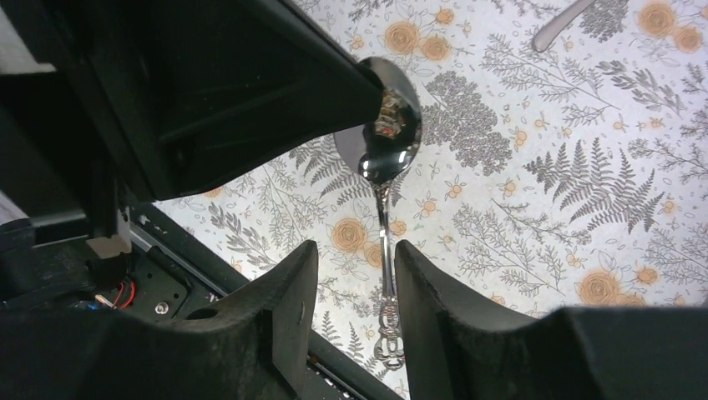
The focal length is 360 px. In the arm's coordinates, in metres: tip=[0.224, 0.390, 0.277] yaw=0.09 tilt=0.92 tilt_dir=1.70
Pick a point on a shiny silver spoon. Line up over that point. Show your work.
Shiny silver spoon: at (389, 140)
Going straight down, the gripper lands at: (371, 229)
Error right in the picture ≈ 0.015 m
Error up in the picture ≈ 0.043 m
Picture right, in the arm's axes = (cos(yaw), sin(yaw)) = (cos(0.09), sin(0.09)) = (0.996, 0.090)
Picture up, in the arm's axes = (-sin(yaw), cos(yaw)) = (-0.090, 0.996)
Move = error right * picture right + error up * picture up = 0.015 * (0.996, 0.090) + 0.043 * (-0.090, 0.996) = (0.011, 0.044) m
Target = tip + move = (0.224, 0.390) + (0.011, 0.044) = (0.235, 0.434) m
Length of the move = sqrt(0.011^2 + 0.044^2) = 0.045 m
Lined up to begin with (within 0.02 m)? 0.045 >= 0.02, so no
